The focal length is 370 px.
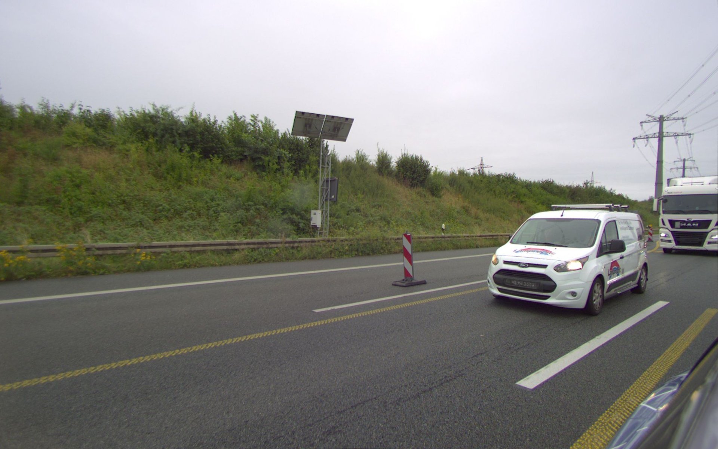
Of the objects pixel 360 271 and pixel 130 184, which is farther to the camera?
pixel 130 184

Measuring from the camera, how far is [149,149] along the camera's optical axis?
19452mm

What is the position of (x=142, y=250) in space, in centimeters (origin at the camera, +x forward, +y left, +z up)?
(1085, 620, -87)

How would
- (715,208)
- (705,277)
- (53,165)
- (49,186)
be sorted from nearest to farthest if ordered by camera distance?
(705,277) → (49,186) → (53,165) → (715,208)

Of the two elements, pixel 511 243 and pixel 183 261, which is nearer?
pixel 511 243

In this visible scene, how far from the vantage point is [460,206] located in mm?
33552

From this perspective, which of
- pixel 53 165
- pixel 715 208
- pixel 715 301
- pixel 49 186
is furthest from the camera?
pixel 715 208

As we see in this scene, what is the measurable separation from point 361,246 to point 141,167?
1124 cm

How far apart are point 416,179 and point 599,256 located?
27.8m

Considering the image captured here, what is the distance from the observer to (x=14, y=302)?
21.2 ft

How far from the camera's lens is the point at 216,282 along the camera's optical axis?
864cm

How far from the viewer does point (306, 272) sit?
10.3 m

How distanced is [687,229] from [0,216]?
95.1 ft

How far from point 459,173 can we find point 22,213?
3512cm

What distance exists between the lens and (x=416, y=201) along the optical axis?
99.3 feet

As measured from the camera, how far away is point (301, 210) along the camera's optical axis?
1978 cm

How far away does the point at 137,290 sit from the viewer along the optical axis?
757cm

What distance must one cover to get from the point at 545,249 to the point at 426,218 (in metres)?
19.9

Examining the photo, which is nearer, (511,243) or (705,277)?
(511,243)

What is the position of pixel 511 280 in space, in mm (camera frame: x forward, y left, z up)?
(6392, -2704, -1004)

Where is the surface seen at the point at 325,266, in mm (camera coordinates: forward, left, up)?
(11794, 921, -1430)

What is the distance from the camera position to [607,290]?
634cm

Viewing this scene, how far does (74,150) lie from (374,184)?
17.9m
